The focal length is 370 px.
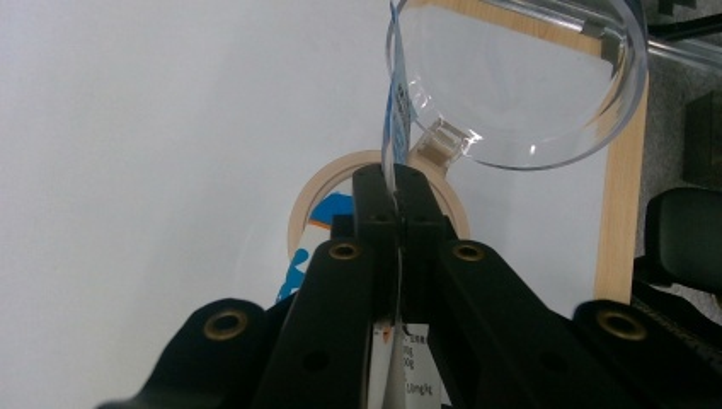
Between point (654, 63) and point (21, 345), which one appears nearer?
point (21, 345)

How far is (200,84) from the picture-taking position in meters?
0.261

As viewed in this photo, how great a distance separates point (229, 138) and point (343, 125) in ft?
0.263

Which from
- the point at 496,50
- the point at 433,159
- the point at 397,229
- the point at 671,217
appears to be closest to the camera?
the point at 397,229

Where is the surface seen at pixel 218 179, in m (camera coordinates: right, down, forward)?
(-0.096, -0.017, 0.248)

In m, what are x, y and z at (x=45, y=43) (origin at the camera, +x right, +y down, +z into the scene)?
(-0.219, -0.112, 0.254)

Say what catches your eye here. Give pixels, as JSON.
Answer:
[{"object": "tape ring", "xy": [303, 212]}, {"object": "beaker", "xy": [518, 84]}, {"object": "packet", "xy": [392, 128]}]

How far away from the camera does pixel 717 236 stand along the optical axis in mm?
321

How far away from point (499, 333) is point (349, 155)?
0.390 feet

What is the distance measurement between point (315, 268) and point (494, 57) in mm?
283

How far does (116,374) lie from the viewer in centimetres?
21.6

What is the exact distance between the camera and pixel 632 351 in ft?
0.181

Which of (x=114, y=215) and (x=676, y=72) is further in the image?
(x=676, y=72)

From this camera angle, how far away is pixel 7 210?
22.9 centimetres

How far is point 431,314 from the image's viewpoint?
0.085m

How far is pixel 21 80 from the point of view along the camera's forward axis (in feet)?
0.810

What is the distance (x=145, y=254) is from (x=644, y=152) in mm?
1295

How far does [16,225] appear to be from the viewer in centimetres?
22.7
